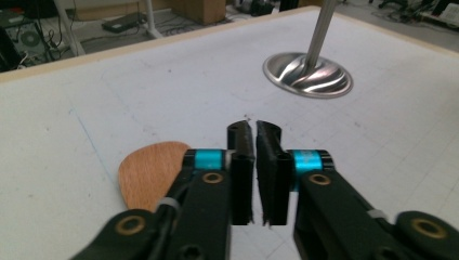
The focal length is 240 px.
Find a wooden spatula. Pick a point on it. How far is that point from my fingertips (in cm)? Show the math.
Where the fingertips would meet: pixel (249, 145), depth ≈ 11.4 cm
Wooden spatula: pixel (151, 167), depth ≈ 22.8 cm
Ahead = object depth − fingertip depth = 22.8 − 11.4 = 11.4 cm
Right of the fingertips ≈ -8.6 cm
Down from the fingertips ≈ 2.9 cm
Straight-line distance = √(ahead² + right² + down²) = √(11.4² + (-8.6)² + 2.9²) = 14.6 cm
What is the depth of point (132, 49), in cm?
42.5
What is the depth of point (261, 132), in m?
0.090
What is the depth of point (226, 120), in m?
0.297
